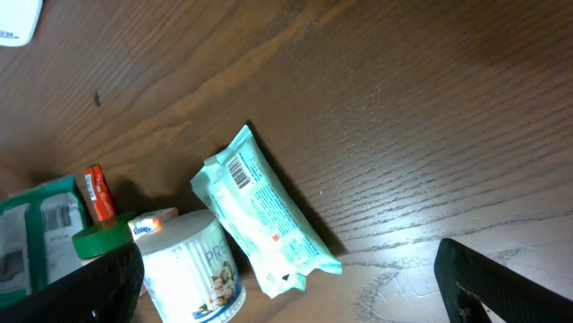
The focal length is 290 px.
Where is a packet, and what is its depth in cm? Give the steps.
Position in the image: (237, 187)
Edge pixels: (217, 154), (306, 285)
Apparent size = √((306 - 217)² + (285 - 154)²) = 158 px
Physical size ≈ 13.1 cm
Distance from the camera = focal length × physical size / apparent size = 290 × 13.1 / 158 = 24.0 cm
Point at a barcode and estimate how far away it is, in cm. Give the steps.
Position in the image: (56, 219)
Edge pixels: (43, 220), (69, 215)
Apparent size = √((69 - 43)² + (220 - 215)²) = 26 px
Physical size ≈ 3.2 cm
Distance from the camera = focal length × physical size / apparent size = 290 × 3.2 / 26 = 35.7 cm
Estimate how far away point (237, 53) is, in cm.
22.3
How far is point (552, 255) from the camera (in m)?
0.168
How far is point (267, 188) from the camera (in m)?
0.224
